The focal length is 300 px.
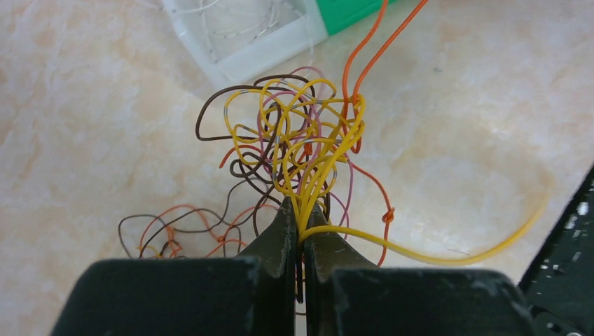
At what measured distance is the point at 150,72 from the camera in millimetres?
342

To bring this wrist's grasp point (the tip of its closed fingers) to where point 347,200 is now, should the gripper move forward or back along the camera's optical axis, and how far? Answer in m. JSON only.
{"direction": "forward", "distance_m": 0.156}

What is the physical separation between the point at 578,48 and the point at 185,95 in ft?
1.30

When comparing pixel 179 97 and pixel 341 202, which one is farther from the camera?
pixel 179 97

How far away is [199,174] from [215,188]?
2.4cm

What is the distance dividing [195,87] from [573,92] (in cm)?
37.8

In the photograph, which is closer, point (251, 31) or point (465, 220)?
point (465, 220)

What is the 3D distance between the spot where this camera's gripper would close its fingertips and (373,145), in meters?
0.18

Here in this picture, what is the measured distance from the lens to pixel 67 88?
1.164ft

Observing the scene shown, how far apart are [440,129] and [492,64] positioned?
81 mm

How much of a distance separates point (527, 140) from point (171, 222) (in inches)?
14.57

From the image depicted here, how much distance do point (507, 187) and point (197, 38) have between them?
32.0 centimetres

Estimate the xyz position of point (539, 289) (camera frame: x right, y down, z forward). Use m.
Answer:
(0.220, 0.112, 0.276)

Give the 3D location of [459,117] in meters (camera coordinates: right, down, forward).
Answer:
(0.155, -0.050, 0.295)

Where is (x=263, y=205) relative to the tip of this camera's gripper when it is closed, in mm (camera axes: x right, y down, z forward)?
(-40, 20, 166)

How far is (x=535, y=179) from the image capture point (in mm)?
283

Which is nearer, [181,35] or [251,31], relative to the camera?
[181,35]

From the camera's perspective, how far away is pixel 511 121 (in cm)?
28.9

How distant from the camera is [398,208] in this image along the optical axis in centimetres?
29.8

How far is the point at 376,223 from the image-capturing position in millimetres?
300

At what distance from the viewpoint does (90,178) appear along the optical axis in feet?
1.13

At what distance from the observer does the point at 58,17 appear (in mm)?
362

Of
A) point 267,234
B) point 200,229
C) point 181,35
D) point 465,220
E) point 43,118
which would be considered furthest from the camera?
point 43,118

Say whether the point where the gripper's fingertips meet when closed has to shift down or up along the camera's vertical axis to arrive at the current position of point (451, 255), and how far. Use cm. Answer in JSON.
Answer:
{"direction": "down", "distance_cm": 6.5}

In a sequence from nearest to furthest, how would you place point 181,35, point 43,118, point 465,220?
point 181,35
point 465,220
point 43,118

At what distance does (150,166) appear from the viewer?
335 mm

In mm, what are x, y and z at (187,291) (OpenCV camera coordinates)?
(-12, 13, 31)
